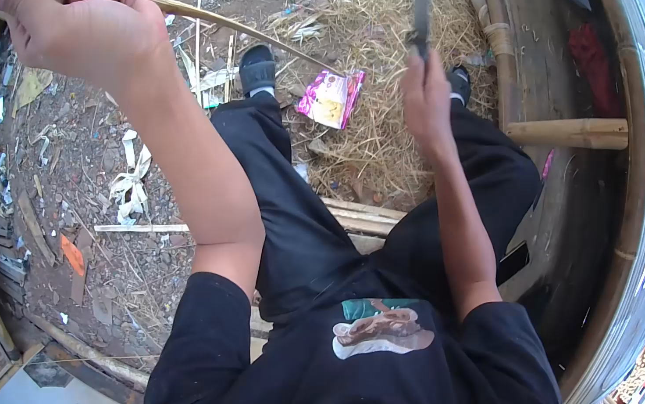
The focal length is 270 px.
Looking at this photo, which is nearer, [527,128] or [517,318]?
[517,318]

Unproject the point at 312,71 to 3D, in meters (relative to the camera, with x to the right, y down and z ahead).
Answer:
(-0.032, -0.408, 0.773)

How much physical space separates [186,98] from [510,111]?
28.94 inches

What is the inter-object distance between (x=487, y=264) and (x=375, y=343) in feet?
0.658

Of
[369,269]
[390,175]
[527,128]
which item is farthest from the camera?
[390,175]

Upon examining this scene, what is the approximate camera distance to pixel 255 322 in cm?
57.1

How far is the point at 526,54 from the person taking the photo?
0.518 metres

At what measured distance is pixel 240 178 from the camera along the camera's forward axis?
0.252 m

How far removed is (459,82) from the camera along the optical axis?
0.715 m

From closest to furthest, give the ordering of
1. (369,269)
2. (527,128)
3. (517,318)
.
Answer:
1. (517,318)
2. (369,269)
3. (527,128)

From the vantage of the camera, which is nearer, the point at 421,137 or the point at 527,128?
the point at 421,137

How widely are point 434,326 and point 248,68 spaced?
74.0 centimetres

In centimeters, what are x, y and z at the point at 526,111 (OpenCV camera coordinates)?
(55.7, -24.1, 54.7)

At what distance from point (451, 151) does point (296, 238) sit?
0.811 ft

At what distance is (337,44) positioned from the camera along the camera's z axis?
752mm

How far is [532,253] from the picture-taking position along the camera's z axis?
0.617 meters

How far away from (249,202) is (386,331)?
0.655ft

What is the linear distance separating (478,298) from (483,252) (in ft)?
0.218

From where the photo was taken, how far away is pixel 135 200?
0.785 meters

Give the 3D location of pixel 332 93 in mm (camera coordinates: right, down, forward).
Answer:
(30, -329, 771)

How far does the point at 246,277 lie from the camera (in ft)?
0.914

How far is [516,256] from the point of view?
59.2cm
